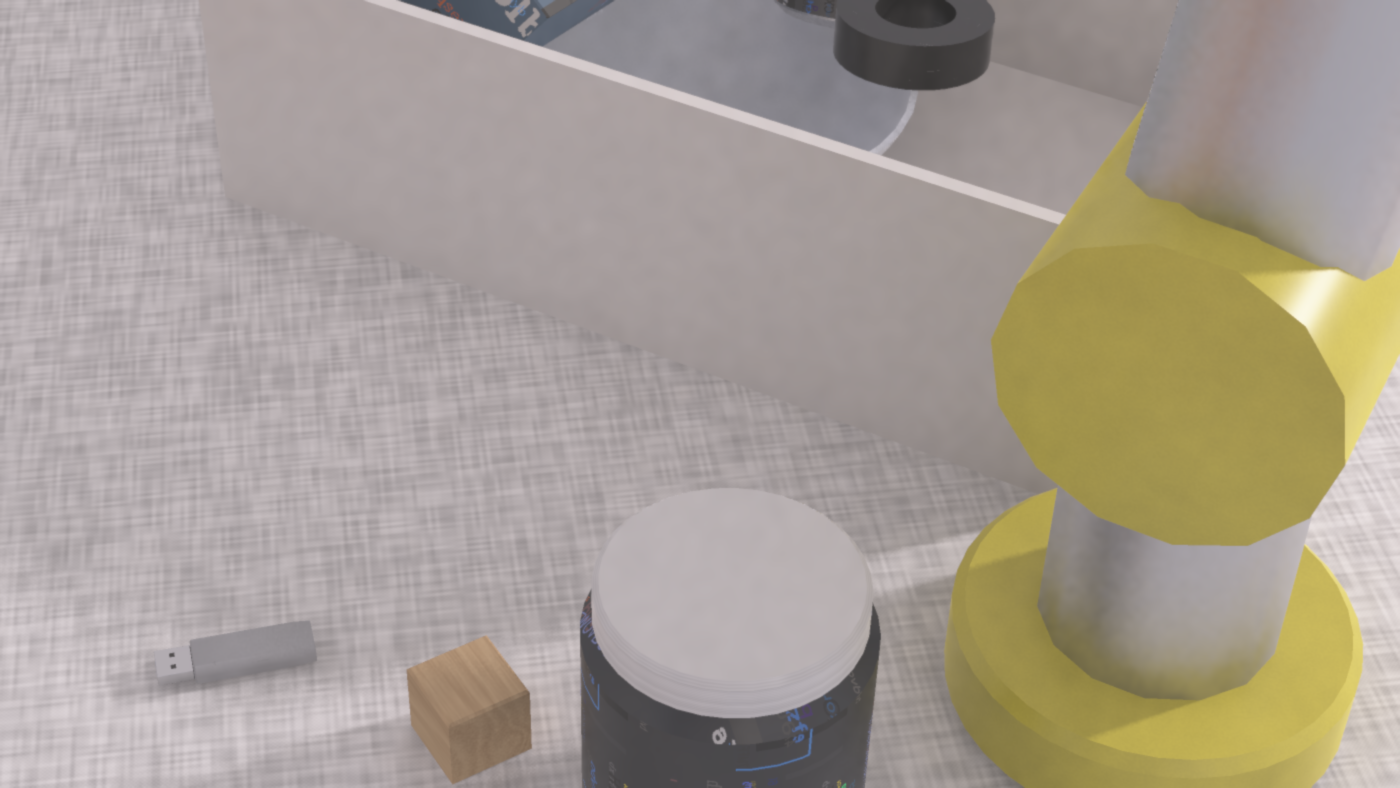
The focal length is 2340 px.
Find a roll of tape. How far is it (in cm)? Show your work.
Pixel: (914, 41)
Endpoints: (833, 45), (991, 45)
Apparent size = 991 − 833 = 158 px
Physical size ≈ 6.1 cm
Distance from the camera = focal length × physical size ÷ apparent size = 2340 × 6.1 ÷ 158 = 90.3 cm
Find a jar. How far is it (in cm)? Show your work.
Pixel: (728, 648)
Endpoints: (580, 638), (880, 638)
Apparent size = 880 − 580 = 300 px
Physical size ≈ 8.6 cm
Distance from the camera = focal length × physical size ÷ apparent size = 2340 × 8.6 ÷ 300 = 67.1 cm
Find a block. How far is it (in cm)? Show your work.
Pixel: (469, 709)
Endpoints: (445, 653), (495, 764)
Apparent size = √((495 − 445)² + (764 − 653)²) = 122 px
Physical size ≈ 3.9 cm
Distance from the camera = focal length × physical size ÷ apparent size = 2340 × 3.9 ÷ 122 = 74.8 cm
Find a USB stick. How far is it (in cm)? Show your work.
Pixel: (237, 654)
Endpoints: (156, 668), (313, 640)
Apparent size = √((313 − 156)² + (668 − 640)²) = 159 px
Physical size ≈ 5.2 cm
Distance from the camera = focal length × physical size ÷ apparent size = 2340 × 5.2 ÷ 159 = 76.5 cm
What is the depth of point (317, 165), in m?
0.941
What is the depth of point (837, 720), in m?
0.655
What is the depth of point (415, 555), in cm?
82.5
